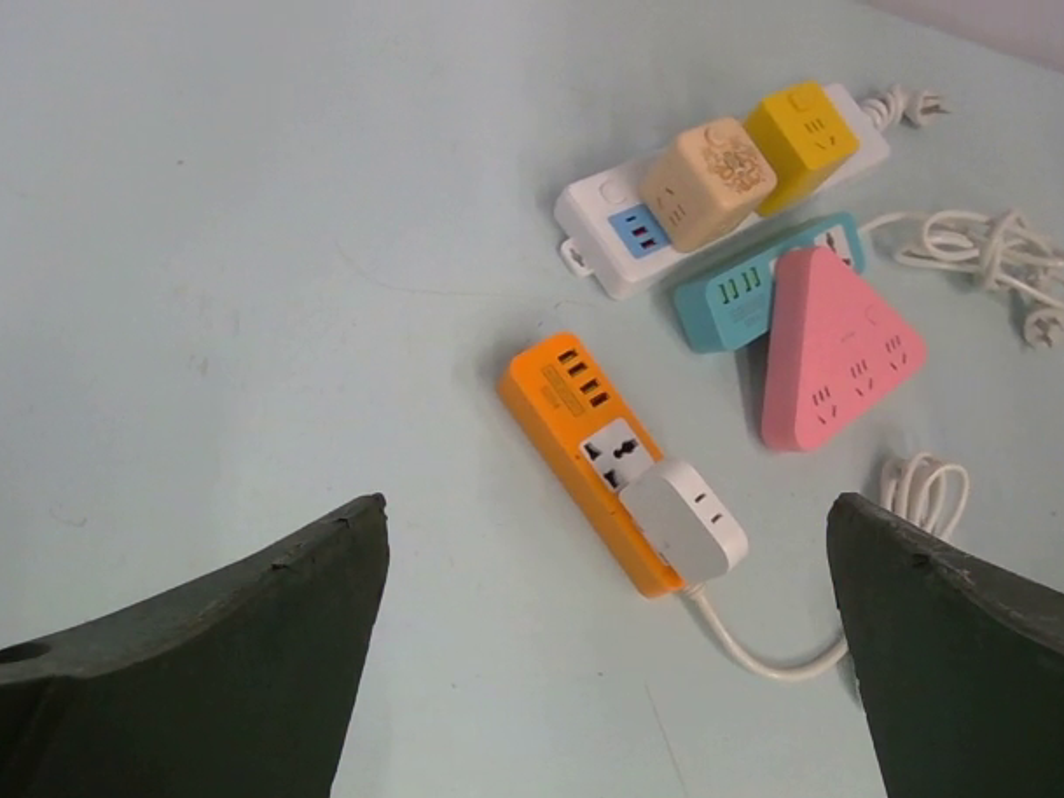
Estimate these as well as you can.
The width of the plug near (687, 524) is 2.5 inches.
The pink triangular power strip near (846, 350) and the plug near (687, 524) sit about 7.7 inches from each other.
Comparing how far the pink triangular power strip near (846, 350) and the orange power strip near (579, 423) are from the camera, the nearer is the orange power strip.
Of the block near (703, 187) and the plug near (687, 524), the one farther from the camera is the block.
